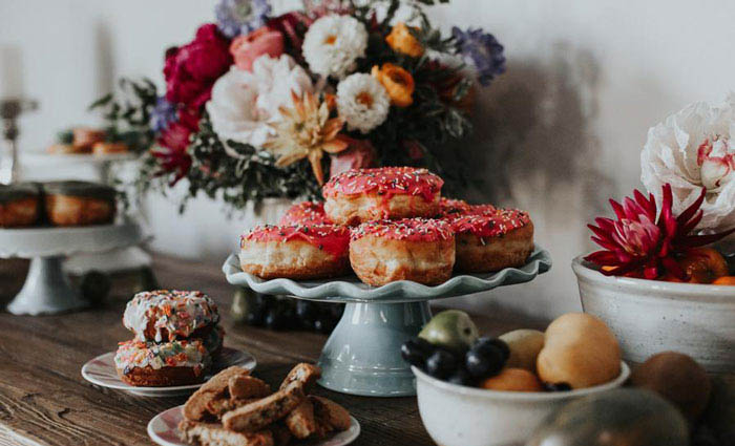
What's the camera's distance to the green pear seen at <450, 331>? 81.7 cm
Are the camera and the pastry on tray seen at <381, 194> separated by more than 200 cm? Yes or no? no
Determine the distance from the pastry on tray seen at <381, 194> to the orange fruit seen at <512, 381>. 26.9 cm
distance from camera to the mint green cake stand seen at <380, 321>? 103.0 cm
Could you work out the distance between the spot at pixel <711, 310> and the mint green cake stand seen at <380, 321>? 30.3 cm
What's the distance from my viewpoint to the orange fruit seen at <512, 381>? 78.0 cm
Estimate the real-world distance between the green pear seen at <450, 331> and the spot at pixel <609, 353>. 11.3 cm
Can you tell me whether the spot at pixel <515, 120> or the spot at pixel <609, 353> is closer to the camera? the spot at pixel <609, 353>
